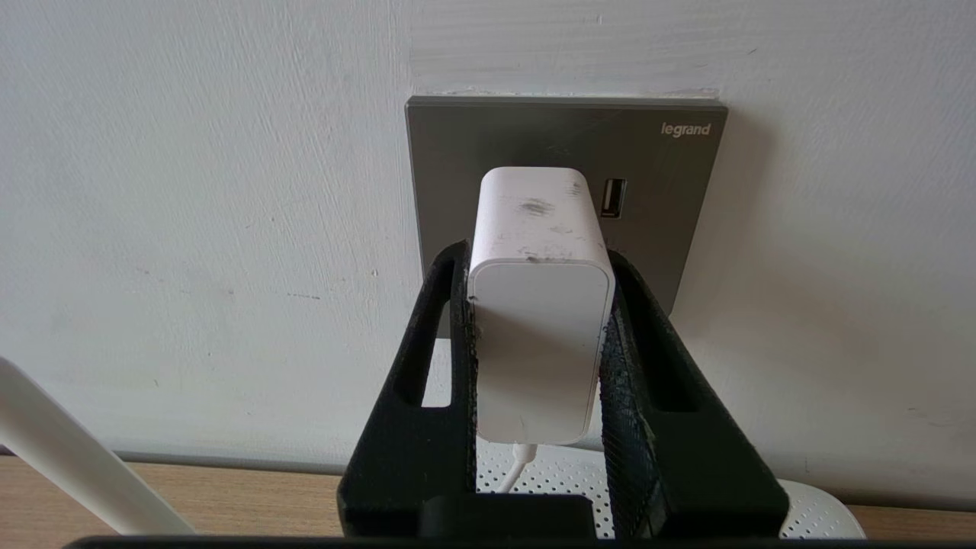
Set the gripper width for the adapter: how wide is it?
Around 1.2 in across.
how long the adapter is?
Roughly 2.8 in.
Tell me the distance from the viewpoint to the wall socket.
The wall socket sits about 5.5 in away.
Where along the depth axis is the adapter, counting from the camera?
It's 4.1 in away.
